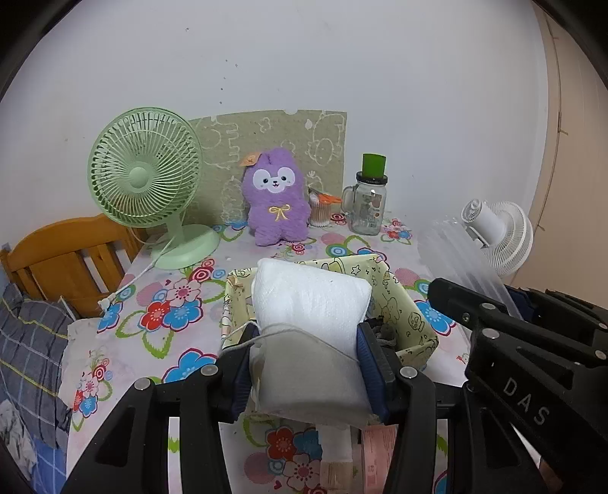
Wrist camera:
Does the purple plush toy seen at 276,201 have a width larger than 0.2 meters? -> no
depth check: the purple plush toy seen at 276,201 vs the yellow fabric box seen at 403,304, which is farther -> the purple plush toy
Which of these is closer to the viewer: the pale green desk fan seen at 146,190 or the white padded pack seen at 310,315? -> the white padded pack
Can you measure the purple plush toy seen at 276,201 to the white padded pack seen at 310,315? -> 0.399 meters
